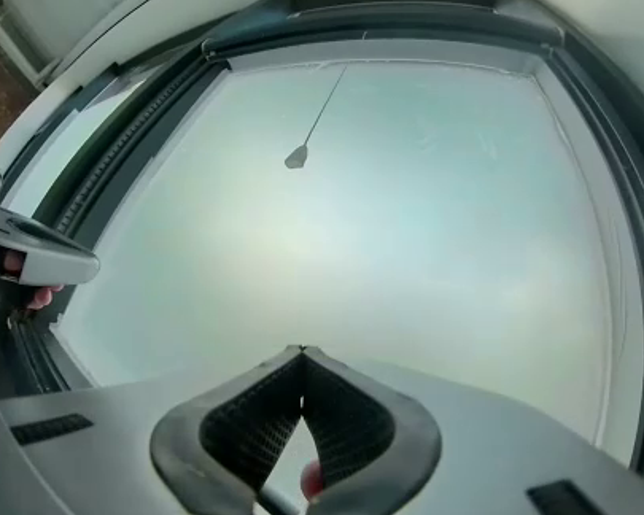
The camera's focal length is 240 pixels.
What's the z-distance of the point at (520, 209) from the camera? around 23.7cm
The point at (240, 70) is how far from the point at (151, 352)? around 68.1cm
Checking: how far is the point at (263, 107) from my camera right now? around 41.4cm
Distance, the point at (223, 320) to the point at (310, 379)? around 17.2cm
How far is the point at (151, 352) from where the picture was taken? around 23.7cm
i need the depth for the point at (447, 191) around 26.4cm
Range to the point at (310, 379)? around 10.2cm
